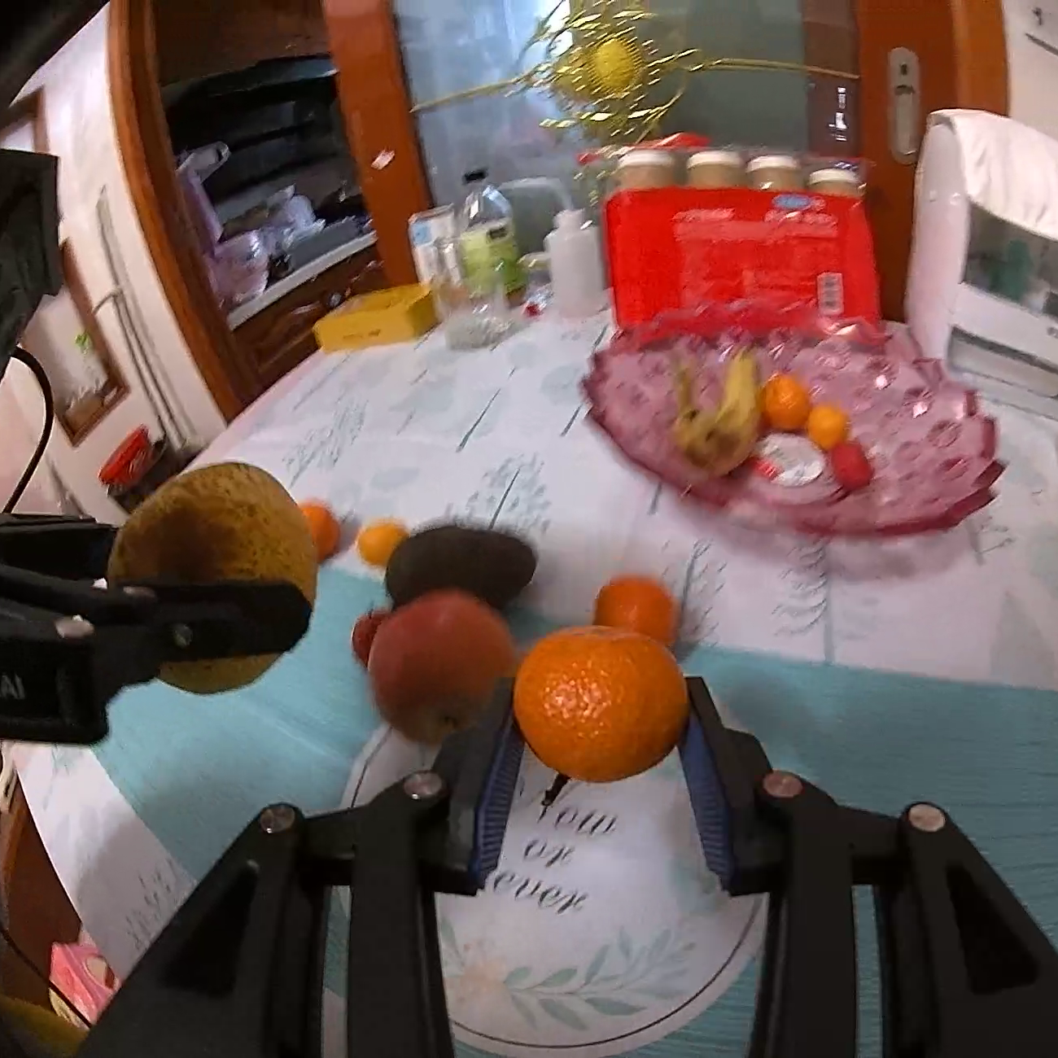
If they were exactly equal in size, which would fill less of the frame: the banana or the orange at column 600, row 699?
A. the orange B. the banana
B
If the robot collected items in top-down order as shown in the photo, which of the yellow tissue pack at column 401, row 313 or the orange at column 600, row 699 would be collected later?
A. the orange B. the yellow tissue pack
A
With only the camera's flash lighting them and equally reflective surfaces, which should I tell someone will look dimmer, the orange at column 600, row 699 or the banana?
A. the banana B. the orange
A
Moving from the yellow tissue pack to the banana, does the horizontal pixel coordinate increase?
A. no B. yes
B
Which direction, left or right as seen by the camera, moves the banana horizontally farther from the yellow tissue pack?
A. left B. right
B
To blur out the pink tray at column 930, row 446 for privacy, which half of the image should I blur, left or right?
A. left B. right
B
